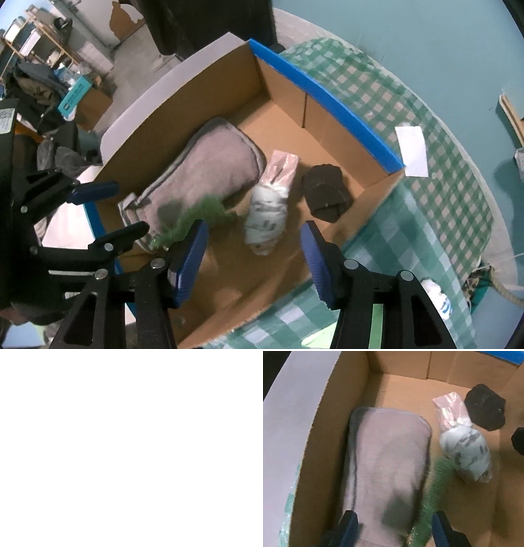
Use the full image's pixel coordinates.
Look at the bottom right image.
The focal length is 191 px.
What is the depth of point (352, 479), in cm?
21.9
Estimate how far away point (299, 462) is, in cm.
26.2
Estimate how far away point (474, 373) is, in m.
0.242
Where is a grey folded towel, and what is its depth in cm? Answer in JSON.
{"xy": [385, 473], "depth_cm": 21.8}
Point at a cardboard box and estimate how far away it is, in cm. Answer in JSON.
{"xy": [523, 498], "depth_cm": 17.5}
